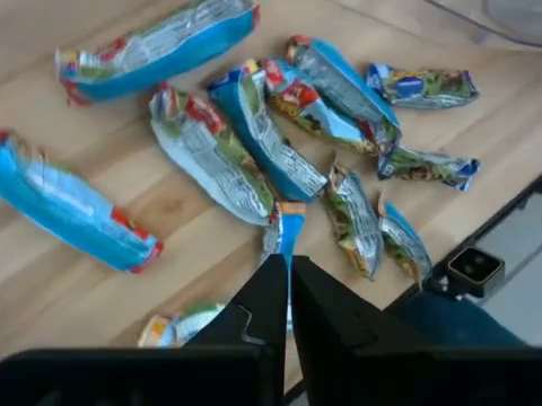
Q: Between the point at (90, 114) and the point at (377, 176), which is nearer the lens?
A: point at (90, 114)
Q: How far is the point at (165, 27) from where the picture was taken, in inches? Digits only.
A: 8.6
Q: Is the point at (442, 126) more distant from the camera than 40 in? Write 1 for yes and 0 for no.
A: 0
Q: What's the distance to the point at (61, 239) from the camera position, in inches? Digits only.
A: 9.5
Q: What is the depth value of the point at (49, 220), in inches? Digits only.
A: 8.5
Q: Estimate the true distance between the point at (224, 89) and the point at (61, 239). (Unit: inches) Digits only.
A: 5.9
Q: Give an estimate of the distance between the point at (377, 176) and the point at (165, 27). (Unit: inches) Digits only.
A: 9.0
